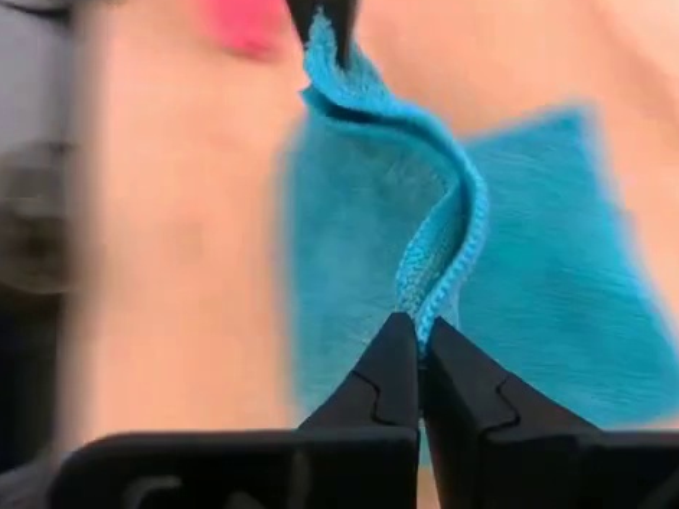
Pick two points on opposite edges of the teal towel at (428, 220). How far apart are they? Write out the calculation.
Real size ~ 17.1 cm
Endpoints: (283, 214), (623, 228)
Size in the image = sqrt((623 - 283)**2 + (228 - 214)**2) = 340 px
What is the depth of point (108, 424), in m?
0.222
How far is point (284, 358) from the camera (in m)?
0.221
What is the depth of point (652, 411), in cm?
18.3
